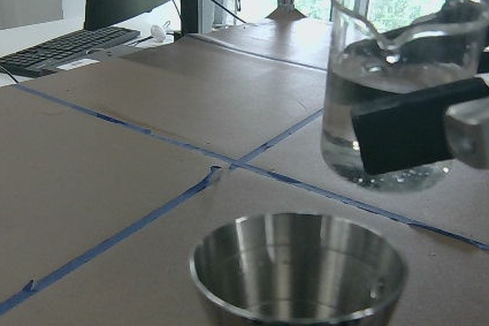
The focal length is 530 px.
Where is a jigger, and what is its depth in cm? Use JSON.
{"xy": [300, 290], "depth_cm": 15.0}
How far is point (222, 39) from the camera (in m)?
1.102
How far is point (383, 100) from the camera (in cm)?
16.8
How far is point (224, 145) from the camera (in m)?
0.627
